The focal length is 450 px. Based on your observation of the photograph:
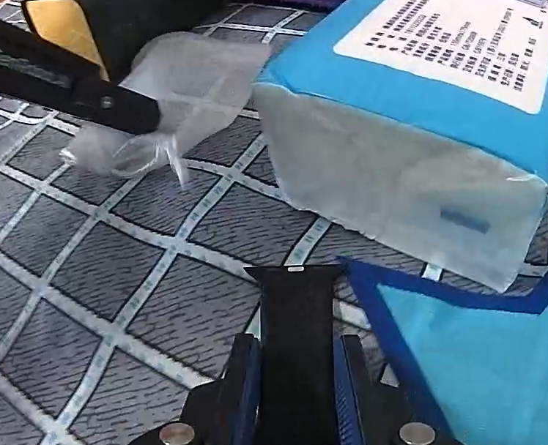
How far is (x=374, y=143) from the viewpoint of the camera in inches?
4.70

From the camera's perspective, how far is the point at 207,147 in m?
0.19

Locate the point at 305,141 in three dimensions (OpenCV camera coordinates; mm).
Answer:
(10, -25, 136)

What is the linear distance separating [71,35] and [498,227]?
23.9 centimetres

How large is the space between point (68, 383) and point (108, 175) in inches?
3.76

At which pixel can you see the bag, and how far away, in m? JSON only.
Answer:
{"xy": [184, 87], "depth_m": 0.226}

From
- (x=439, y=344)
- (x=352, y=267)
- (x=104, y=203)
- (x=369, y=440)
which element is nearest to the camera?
(x=369, y=440)

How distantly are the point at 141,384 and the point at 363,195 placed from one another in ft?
0.30

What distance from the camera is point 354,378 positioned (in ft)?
0.31

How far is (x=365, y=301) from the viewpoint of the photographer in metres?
0.14

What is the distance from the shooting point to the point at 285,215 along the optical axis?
0.537ft

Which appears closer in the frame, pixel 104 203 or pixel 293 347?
pixel 293 347

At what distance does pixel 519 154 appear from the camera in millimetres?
98

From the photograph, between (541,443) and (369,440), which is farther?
(541,443)

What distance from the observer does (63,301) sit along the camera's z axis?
0.15m

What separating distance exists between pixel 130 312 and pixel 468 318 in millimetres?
110

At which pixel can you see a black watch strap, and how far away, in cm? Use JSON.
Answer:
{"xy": [293, 394], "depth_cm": 11.2}

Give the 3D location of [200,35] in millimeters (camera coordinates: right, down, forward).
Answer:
(-45, -113, 255)

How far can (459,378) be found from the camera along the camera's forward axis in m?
0.12
